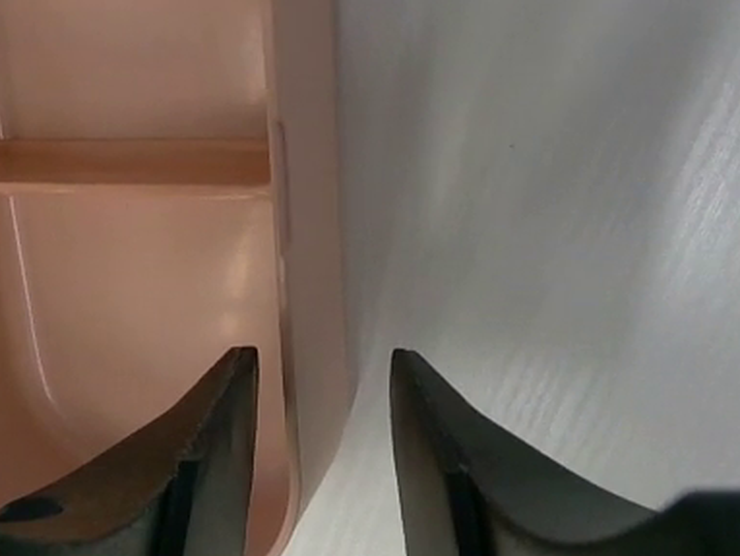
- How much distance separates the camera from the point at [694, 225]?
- 159 mm.
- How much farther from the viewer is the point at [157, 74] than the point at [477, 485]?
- 97 mm.
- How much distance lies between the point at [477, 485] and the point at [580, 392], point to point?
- 100 mm.
